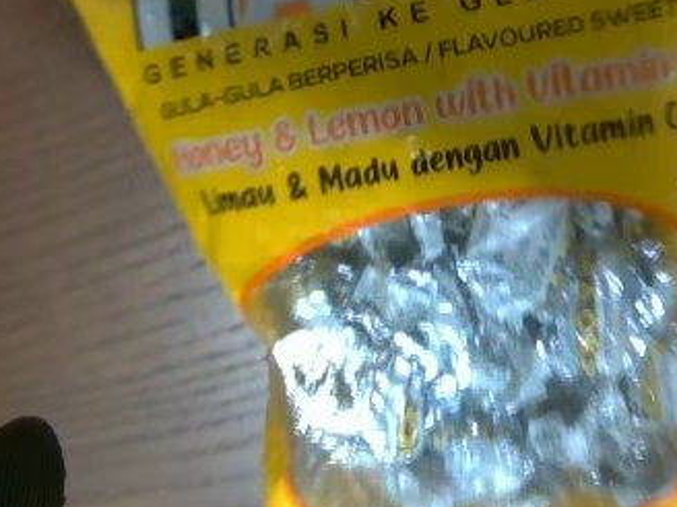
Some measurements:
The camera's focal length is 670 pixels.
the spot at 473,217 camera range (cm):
10.7
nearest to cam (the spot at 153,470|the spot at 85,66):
spot at 85,66
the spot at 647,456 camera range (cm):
12.4
